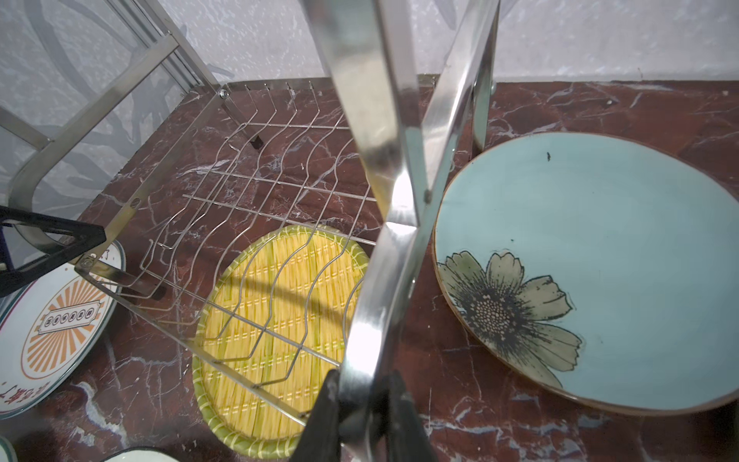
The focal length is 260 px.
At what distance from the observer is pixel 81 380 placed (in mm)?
286

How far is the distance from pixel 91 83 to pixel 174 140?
0.20 meters

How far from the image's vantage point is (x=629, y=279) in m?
0.18

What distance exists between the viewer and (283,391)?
8.16 inches

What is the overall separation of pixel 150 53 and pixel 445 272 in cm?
35.6

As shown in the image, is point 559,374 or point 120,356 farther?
point 120,356

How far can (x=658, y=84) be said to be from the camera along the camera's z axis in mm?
253

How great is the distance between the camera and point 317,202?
30.6 cm

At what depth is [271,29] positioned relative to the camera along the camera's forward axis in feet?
1.40

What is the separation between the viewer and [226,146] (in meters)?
0.42

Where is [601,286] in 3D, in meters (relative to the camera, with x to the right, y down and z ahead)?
(0.171, 0.035, 0.184)

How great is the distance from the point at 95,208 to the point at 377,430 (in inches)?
23.86

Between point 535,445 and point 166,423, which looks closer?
point 535,445

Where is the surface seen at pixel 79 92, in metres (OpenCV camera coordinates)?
(-0.519, -0.244, 0.480)

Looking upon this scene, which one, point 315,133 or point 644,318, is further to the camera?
point 315,133

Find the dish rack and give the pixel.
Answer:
(393, 191)

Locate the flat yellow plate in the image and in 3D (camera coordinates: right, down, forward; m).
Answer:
(280, 320), at (-0.074, 0.076, 0.242)

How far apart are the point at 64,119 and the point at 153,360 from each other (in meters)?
0.49

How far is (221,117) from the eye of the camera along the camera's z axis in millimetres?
470
